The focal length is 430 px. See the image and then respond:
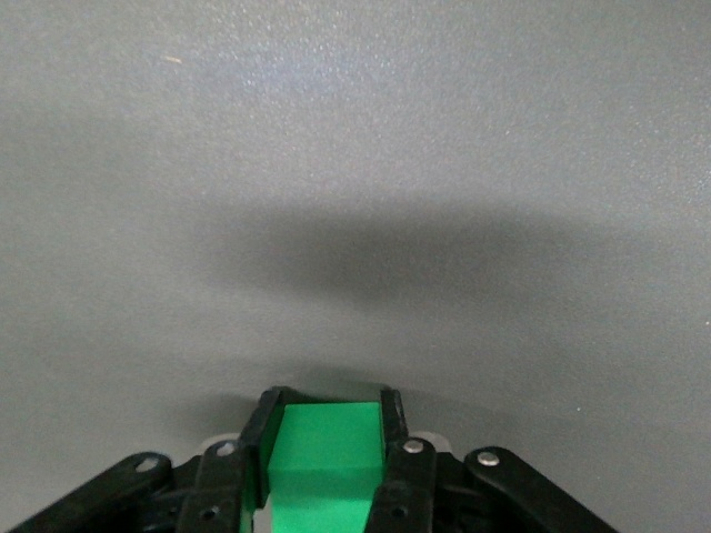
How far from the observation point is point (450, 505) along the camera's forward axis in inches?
4.17

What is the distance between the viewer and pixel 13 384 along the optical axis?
6.09 inches

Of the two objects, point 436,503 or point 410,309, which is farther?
point 410,309

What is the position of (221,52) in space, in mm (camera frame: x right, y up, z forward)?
(-40, 64, 125)

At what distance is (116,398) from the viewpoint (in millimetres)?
155

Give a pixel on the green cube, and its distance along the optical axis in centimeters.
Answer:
(321, 460), 12.8 centimeters

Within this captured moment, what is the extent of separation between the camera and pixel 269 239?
5.48 inches

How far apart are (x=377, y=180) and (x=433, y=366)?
0.218 feet

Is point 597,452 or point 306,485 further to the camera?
point 597,452

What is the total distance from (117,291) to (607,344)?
0.548ft

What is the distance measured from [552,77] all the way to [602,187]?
37 millimetres

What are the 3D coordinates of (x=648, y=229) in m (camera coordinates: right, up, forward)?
(0.092, 0.013, 0.135)

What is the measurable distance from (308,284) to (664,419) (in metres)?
0.14

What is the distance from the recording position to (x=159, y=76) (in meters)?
0.13

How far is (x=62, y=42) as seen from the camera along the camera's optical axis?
126mm

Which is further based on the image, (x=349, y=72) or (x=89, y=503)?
(x=349, y=72)

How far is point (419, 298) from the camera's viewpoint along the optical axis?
0.14 m

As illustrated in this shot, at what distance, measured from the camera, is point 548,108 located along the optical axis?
0.13 metres
